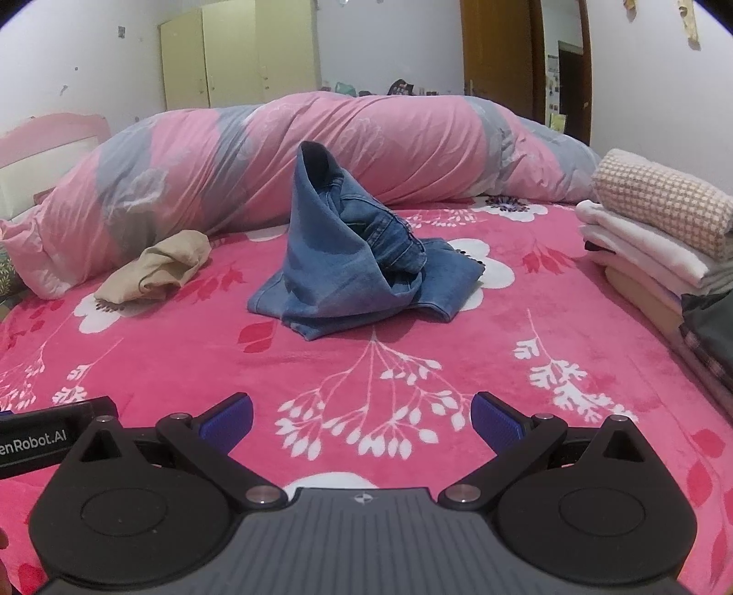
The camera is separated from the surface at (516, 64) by 1.79 m.
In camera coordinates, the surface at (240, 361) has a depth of 0.38 m.
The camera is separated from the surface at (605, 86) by 1.18 m.
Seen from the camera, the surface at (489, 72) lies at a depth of 1.79 m.
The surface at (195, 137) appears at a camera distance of 0.57 m.
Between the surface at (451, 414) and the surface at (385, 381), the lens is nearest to the surface at (451, 414).
